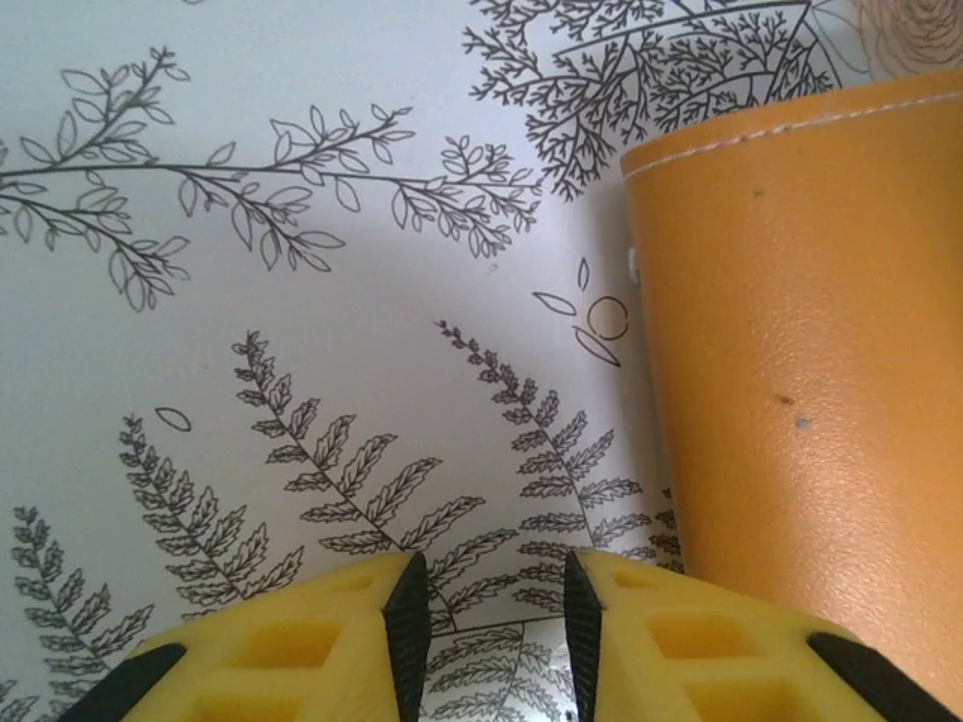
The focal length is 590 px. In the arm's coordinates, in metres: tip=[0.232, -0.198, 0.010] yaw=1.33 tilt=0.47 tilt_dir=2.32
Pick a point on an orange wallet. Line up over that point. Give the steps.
Orange wallet: pixel (798, 226)
Spot straight below the gripper: (493, 570)
Error right in the image ≈ 0.034 m
Error up in the image ≈ 0.053 m
Image right, in the arm's axes = (cos(yaw), sin(yaw)) = (cos(1.33), sin(1.33)) = (0.238, 0.971)
Image up, in the arm's axes = (-sin(yaw), cos(yaw)) = (-0.971, 0.238)
Move = error right · image right + error up · image up = 0.034 · (0.238, 0.971) + 0.053 · (-0.971, 0.238) = (-0.043, 0.046) m
New position = tip + move = (0.232, -0.198) + (-0.043, 0.046) = (0.189, -0.152) m
Distance to move = √((-0.043)² + 0.046²) = 0.063 m
Lined up before the move (within 0.02 m)? 0.063 ≥ 0.02, so no
